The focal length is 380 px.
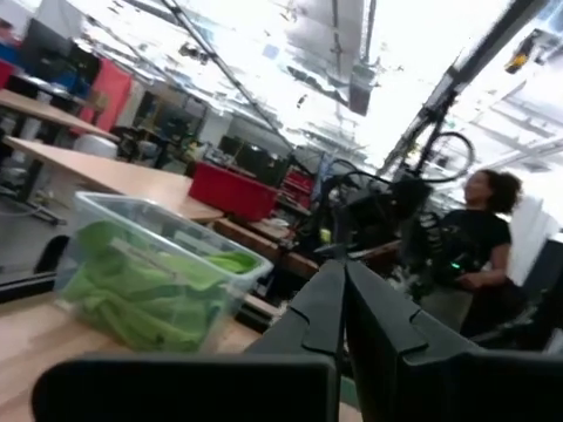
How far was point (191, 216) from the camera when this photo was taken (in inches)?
65.87

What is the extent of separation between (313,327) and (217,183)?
2144 millimetres

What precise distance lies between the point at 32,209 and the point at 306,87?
3596 millimetres

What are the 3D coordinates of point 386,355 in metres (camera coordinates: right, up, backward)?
(0.019, -0.026, -0.065)

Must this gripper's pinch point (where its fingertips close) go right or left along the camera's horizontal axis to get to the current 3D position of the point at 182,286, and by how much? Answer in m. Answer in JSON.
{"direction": "left", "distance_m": 0.140}

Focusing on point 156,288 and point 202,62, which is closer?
point 156,288

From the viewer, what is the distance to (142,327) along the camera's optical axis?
0.496 meters

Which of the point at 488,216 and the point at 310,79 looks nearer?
the point at 488,216

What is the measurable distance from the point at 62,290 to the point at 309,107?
5144 millimetres

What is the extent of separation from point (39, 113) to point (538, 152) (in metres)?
4.880

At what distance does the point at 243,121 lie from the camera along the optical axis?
18.018 feet

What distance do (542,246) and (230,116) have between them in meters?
4.180

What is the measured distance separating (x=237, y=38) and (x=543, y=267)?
185.86 inches

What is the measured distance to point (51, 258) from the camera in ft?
2.110

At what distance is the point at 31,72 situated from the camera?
147.56 inches

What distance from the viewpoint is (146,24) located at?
5.284 meters

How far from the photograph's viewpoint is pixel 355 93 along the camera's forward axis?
17.008 ft

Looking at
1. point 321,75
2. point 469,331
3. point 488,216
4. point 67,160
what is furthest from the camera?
point 321,75

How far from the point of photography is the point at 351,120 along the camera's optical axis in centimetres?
527.4

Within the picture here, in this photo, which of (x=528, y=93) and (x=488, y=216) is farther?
(x=528, y=93)

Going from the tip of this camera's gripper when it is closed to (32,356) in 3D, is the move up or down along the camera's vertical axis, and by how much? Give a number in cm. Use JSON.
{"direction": "down", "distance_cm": 13.1}

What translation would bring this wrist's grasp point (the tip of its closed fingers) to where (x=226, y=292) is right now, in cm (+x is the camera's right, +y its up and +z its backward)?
(-8.4, -7.9, -35.7)

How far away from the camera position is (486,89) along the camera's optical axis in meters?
3.683

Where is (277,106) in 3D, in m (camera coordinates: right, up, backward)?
(-0.046, 1.485, -5.414)

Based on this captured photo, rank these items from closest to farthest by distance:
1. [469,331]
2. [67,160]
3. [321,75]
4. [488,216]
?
[67,160]
[488,216]
[469,331]
[321,75]

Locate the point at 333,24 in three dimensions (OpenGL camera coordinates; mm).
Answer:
(598, 2120, -4269)

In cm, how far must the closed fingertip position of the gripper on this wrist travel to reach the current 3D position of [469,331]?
278.4
